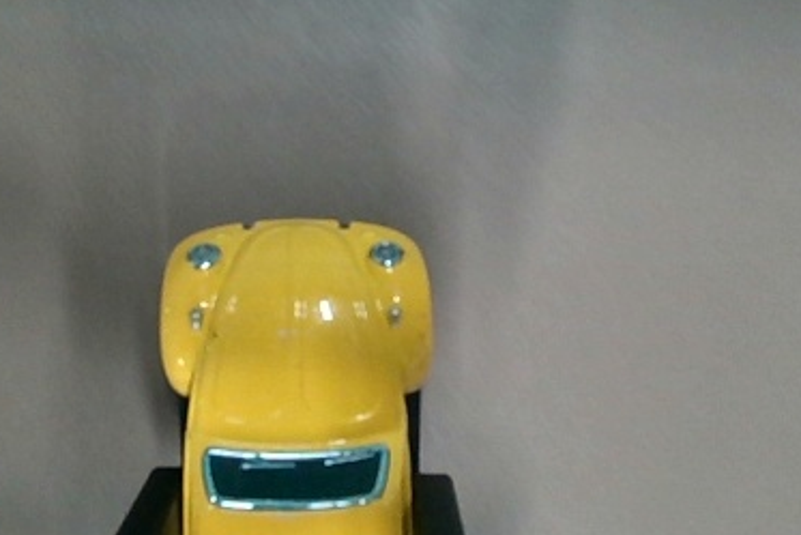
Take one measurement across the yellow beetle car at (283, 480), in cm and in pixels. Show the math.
Physical size ≈ 3.8 cm
Edges: (183, 480), (411, 480)
Size in pixels = 411 - 183 = 228 px
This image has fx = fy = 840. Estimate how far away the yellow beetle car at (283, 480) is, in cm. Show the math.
Distance = focal length * physical size / size in pixels = 840 * 3.8 / 228 = 14.0 cm
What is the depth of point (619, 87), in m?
0.170
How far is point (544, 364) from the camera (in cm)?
18.0
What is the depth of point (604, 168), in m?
0.173
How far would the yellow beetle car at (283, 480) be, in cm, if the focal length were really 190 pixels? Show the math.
Distance = focal length * physical size / size in pixels = 190 * 3.8 / 228 = 3.2 cm
